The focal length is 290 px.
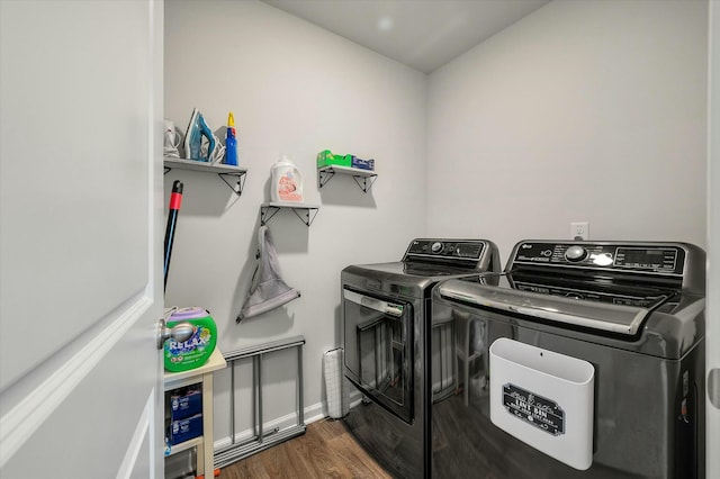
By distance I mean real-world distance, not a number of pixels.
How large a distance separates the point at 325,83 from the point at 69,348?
7.09ft

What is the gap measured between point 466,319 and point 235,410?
1.45 meters

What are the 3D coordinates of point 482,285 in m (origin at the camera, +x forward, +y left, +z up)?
(1.17, -0.49, -0.18)

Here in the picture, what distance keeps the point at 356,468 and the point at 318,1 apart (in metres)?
2.72

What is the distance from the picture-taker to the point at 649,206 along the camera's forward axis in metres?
1.44

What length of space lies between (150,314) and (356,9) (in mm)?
2084

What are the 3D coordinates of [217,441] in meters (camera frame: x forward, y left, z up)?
(1.66, 0.81, -1.15)

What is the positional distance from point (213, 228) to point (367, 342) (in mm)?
1095

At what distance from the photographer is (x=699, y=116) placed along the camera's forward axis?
130cm

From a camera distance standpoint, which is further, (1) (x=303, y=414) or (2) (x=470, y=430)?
(1) (x=303, y=414)

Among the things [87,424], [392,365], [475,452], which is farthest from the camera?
[392,365]

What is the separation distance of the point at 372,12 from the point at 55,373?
2295mm

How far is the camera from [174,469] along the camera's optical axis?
153 centimetres

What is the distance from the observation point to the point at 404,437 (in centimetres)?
145

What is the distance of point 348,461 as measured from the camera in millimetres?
1628

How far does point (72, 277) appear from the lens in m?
0.27

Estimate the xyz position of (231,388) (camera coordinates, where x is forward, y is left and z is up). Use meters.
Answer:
(1.71, 0.75, -0.87)

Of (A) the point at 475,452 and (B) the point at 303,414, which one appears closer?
(A) the point at 475,452

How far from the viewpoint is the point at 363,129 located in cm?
226

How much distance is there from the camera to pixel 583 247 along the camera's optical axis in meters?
1.36

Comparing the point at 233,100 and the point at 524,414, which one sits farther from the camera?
the point at 233,100

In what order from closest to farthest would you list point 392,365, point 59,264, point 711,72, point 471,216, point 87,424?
point 59,264, point 87,424, point 711,72, point 392,365, point 471,216

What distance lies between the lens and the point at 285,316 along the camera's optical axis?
1.90 metres
